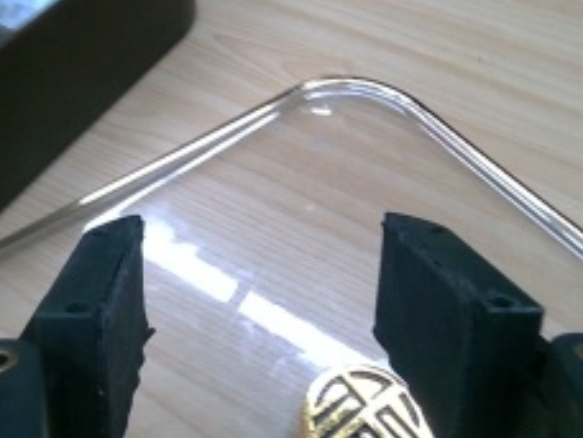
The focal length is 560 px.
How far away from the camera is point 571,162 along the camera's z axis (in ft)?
0.84

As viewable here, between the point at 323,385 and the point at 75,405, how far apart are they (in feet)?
0.32

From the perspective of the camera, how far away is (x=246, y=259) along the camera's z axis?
0.676 ft

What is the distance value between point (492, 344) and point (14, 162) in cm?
18.0

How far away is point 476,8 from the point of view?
0.31 metres

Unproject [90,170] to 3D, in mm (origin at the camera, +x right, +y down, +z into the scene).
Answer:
(-83, -20, 220)

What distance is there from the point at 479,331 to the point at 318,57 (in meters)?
0.22

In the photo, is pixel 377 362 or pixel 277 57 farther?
pixel 277 57

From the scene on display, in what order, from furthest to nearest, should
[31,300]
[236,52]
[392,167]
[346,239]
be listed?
[236,52], [392,167], [346,239], [31,300]

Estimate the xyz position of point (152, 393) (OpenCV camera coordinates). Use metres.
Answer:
(-0.045, 0.056, 0.173)

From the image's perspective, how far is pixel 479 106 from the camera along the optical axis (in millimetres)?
269

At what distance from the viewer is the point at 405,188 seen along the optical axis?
0.771 ft

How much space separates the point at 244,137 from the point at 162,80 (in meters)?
0.05

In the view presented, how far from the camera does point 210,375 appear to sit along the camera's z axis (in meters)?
0.18

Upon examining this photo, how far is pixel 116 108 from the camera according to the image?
0.789 ft

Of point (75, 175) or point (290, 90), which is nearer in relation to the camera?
point (75, 175)

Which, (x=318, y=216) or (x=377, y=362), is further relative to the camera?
(x=318, y=216)

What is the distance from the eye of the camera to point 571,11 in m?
0.32

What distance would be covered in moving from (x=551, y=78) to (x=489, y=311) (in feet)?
0.81

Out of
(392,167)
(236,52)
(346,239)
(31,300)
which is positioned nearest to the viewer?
(31,300)

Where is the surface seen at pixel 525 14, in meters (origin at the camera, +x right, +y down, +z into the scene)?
(0.123, -0.109, 0.314)

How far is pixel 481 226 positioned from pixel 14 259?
180 mm

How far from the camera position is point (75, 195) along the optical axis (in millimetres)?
212
